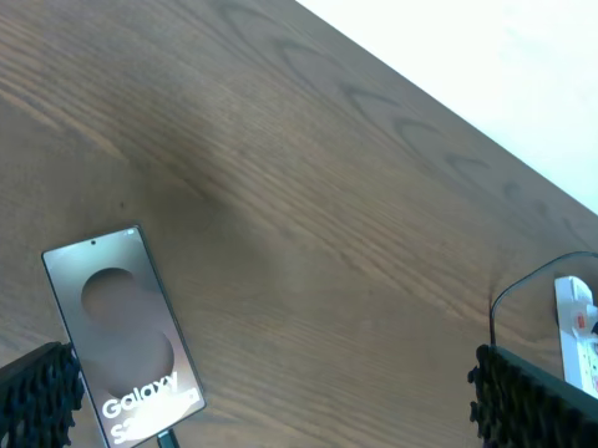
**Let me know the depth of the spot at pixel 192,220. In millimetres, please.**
~378 mm

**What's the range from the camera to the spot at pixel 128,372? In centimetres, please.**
~30.2 cm

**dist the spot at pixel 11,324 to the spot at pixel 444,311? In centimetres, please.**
~45.1 cm

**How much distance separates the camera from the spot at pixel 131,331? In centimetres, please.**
~31.2 cm

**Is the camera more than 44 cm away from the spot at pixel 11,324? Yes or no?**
no

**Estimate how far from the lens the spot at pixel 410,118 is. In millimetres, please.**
~604 mm

